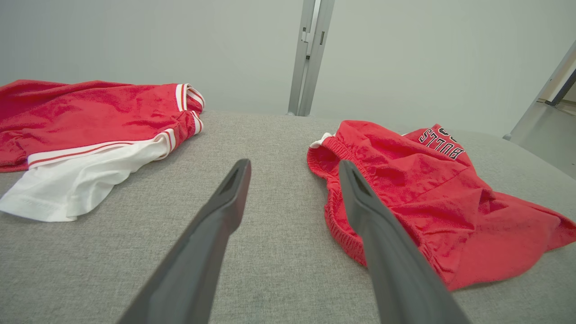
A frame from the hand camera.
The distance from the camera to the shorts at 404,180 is 10.0 in.
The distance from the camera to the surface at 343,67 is 27.0 in.
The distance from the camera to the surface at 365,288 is 7.0 in.
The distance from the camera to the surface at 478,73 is 29.6 in.
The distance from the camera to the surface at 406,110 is 31.6 in.
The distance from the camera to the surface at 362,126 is 12.5 in.
